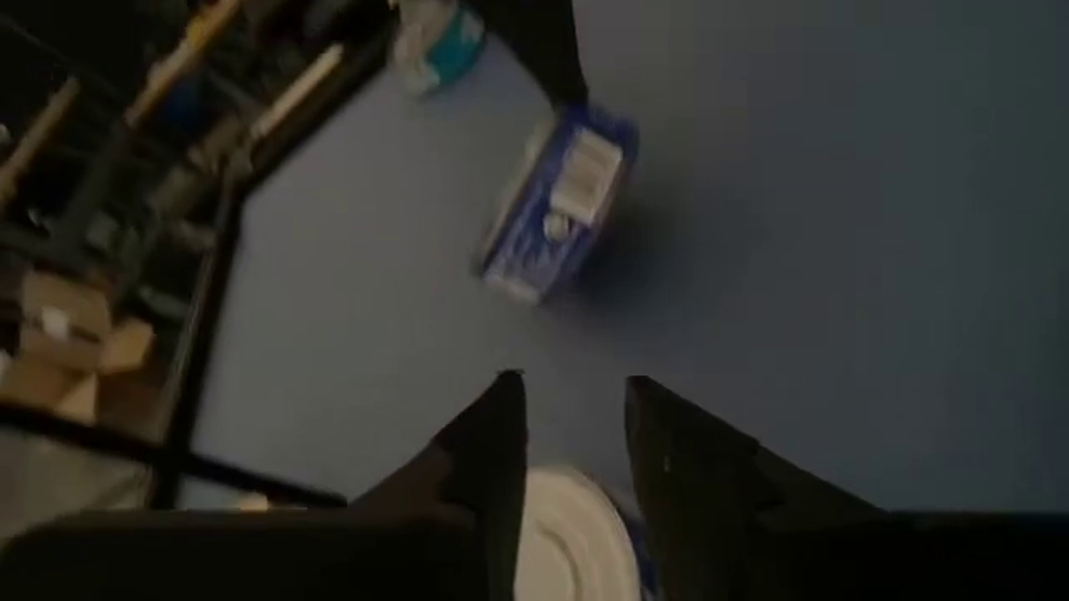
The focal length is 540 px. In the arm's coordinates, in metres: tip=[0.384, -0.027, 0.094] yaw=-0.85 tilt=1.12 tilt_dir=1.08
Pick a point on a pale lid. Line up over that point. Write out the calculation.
Pale lid: at (568, 535)
Going straight down, the gripper lands at: (746, 512)
Error right in the picture ≈ -0.047 m
Error up in the picture ≈ -0.005 m
Picture right, in the arm's axes = (cos(yaw), sin(yaw)) = (cos(-0.85), sin(-0.85)) = (0.660, -0.751)
Picture up, in the arm's axes = (-sin(yaw), cos(yaw)) = (0.751, 0.660)
Move = error right * picture right + error up * picture up = -0.047 * (0.660, -0.751) + (-0.005) * (0.751, 0.660) = (-0.035, 0.032) m
Target = tip + move = (0.384, -0.027) + (-0.035, 0.032) = (0.349, 0.005) m
Distance to move = sqrt((-0.035)^2 + 0.032^2) = 0.047 m
Lined up already (within 0.02 m)? 0.047 >= 0.02, so no
